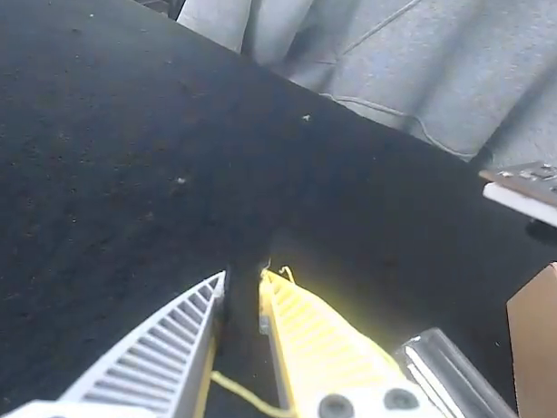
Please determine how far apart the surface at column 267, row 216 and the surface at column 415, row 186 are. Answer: 0.151 metres
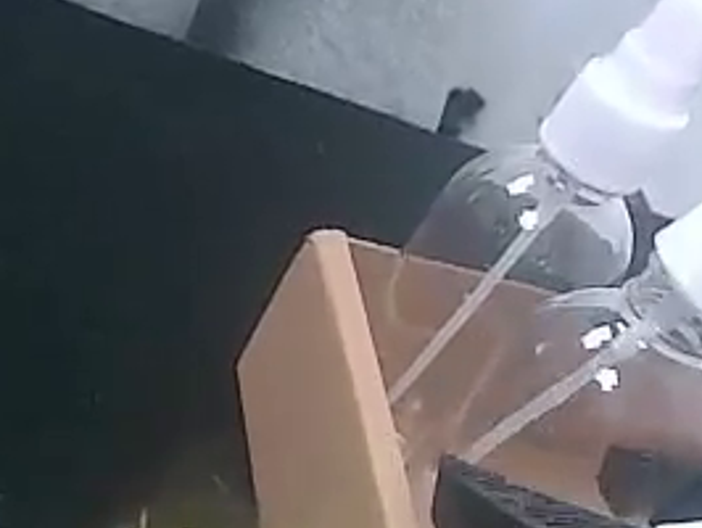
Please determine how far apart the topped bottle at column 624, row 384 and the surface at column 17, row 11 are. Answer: 0.257 metres
